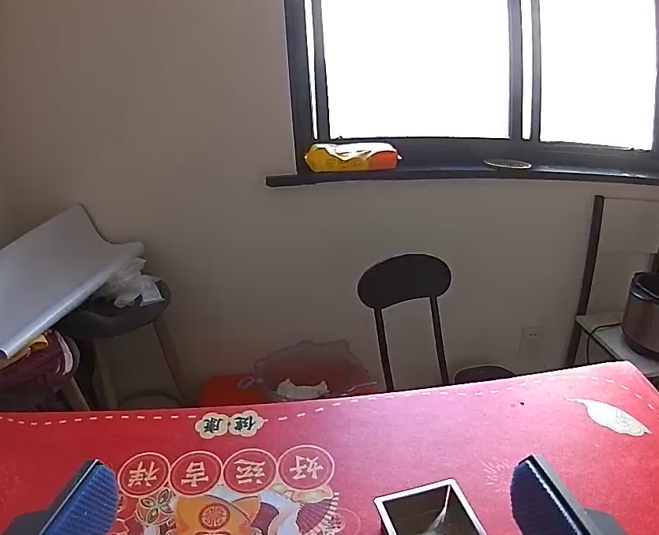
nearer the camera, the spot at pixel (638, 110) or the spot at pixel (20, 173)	spot at pixel (20, 173)
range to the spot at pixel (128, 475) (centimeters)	57
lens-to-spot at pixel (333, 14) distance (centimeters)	129
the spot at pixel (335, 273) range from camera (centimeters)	142
